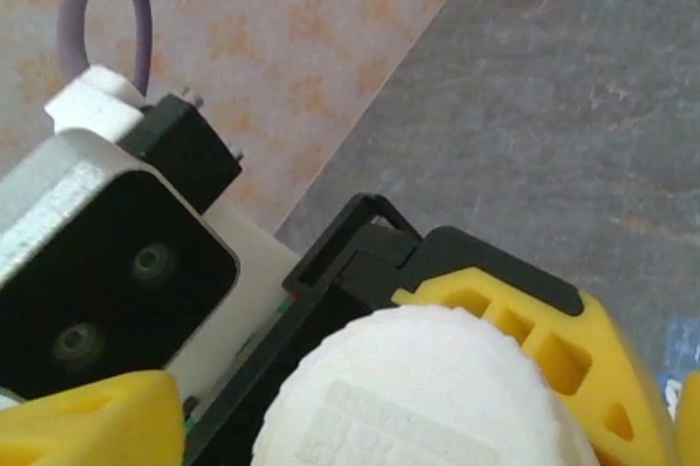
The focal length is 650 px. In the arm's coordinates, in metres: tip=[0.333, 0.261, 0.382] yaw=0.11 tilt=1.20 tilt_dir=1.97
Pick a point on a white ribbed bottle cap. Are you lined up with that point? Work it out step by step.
White ribbed bottle cap: at (415, 441)
Where the gripper would land if lowered vertically: (430, 402)
Offset right in the image ~ 0.007 m (measured in the arm's xy plane; from this camera angle, the point appears left of the landing spot)
Offset up in the image ~ -0.009 m
Image right, in the arm's axes = (cos(yaw), sin(yaw)) = (cos(0.11), sin(0.11)) = (0.994, 0.110)
Image up, in the arm's axes = (-sin(yaw), cos(yaw)) = (-0.110, 0.994)
Move = offset right * image right + offset up * image up = 0.007 * (0.994, 0.110) + (-0.009) * (-0.110, 0.994) = (0.008, -0.008) m
Target = tip + move = (0.333, 0.261) + (0.008, -0.008) = (0.341, 0.253) m
Distance to move = sqrt(0.008**2 + (-0.008)**2) = 0.011 m
Lined up (within 0.02 m)? 0.011 < 0.02, so yes
